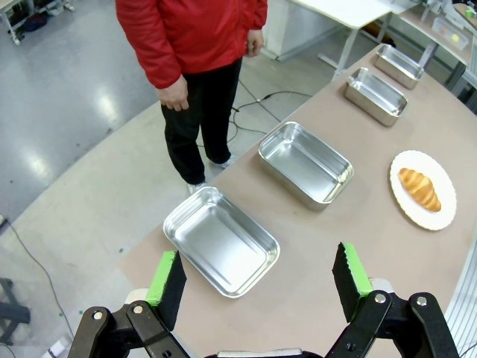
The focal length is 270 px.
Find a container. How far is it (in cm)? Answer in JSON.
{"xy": [303, 163], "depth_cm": 58.9}
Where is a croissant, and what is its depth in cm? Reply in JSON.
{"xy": [419, 186], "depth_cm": 53.2}
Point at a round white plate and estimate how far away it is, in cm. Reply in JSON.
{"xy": [411, 159], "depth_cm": 60.4}
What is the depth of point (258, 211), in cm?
53.0
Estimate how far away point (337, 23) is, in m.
2.320
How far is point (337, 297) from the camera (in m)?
0.453
